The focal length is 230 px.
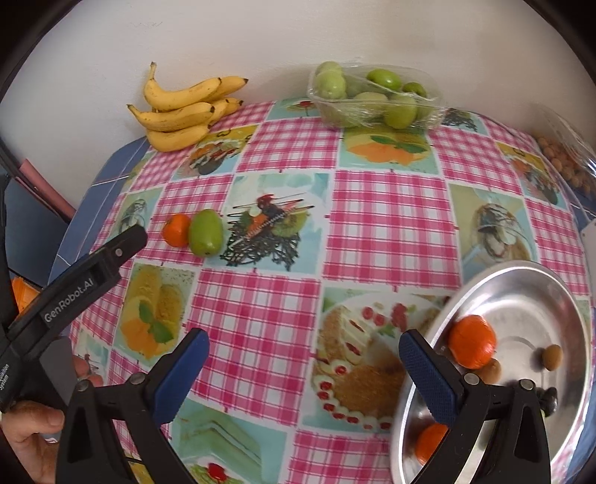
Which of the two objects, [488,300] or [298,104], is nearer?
[488,300]

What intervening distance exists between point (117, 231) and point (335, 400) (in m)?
0.396

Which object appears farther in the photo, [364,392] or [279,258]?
[279,258]

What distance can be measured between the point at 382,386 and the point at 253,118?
1.332ft

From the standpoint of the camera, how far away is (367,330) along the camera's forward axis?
16.8cm

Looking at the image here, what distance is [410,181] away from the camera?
0.214 metres

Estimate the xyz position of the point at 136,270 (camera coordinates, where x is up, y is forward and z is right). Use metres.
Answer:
(-0.010, 0.241, -0.215)

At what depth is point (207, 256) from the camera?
21.2cm

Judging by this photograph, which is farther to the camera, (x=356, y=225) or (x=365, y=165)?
(x=365, y=165)

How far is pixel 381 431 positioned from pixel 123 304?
31.6 centimetres

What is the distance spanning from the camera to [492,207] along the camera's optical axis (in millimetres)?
183

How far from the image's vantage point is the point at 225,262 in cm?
21.9

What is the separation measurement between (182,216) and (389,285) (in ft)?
0.721

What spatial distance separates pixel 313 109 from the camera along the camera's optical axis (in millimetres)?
307

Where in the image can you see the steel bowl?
(551,294)

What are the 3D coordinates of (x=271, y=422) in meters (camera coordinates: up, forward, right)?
(-0.128, 0.150, -0.025)

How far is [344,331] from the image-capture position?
172mm

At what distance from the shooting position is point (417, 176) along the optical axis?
21.4 cm
